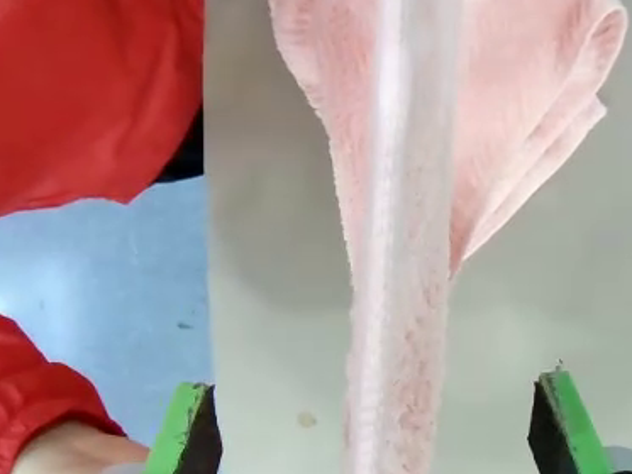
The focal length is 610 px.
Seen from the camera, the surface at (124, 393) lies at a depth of 194 cm.
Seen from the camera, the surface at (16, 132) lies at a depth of 42 cm.
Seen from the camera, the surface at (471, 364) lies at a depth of 49 cm.
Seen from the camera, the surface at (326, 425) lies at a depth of 57 cm.
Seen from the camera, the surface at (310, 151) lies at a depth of 51 cm.
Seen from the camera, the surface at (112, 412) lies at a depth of 200 cm.
